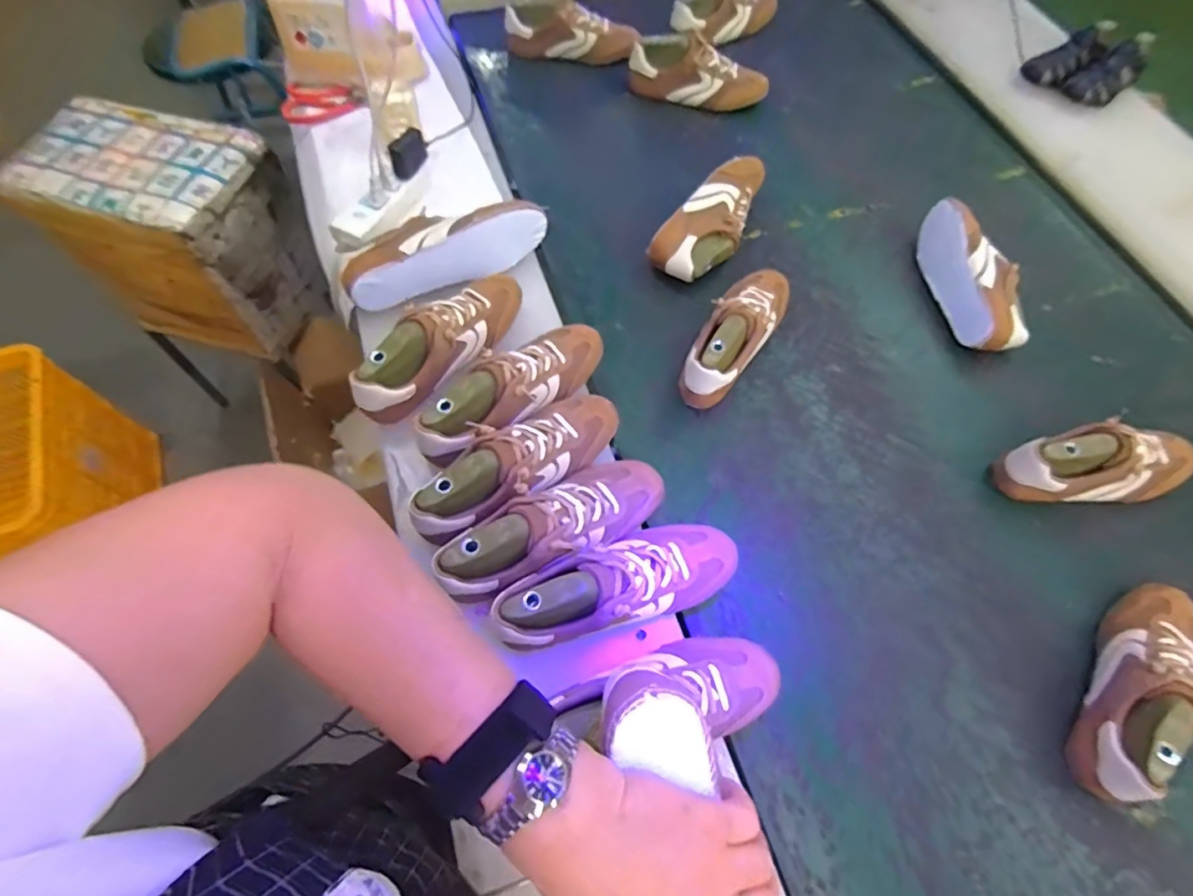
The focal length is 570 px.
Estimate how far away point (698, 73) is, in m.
0.930
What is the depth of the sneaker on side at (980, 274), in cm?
79.4
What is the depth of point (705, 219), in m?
0.782
